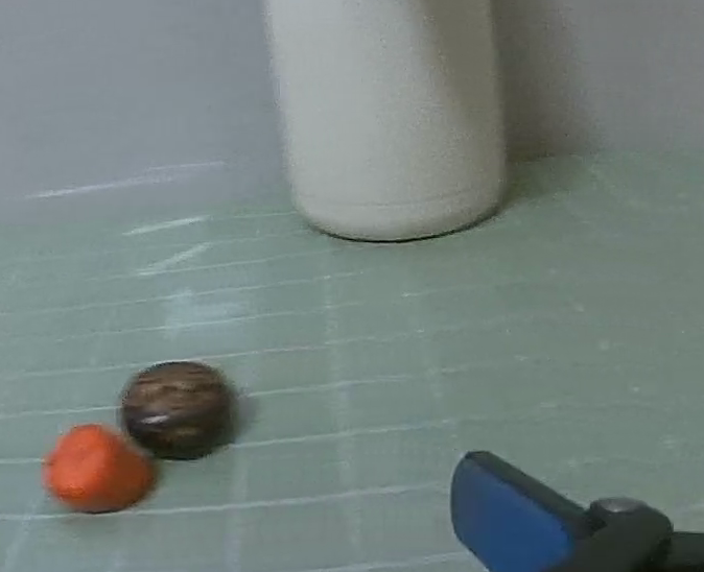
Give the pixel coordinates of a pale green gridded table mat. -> (641,380)
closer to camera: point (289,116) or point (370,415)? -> point (370,415)
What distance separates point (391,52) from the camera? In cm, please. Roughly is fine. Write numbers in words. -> thirty-seven centimetres
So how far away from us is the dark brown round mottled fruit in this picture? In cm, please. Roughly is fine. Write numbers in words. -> twenty-six centimetres
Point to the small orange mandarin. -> (98,469)
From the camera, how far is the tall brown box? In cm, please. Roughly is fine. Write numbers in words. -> tall brown box not visible
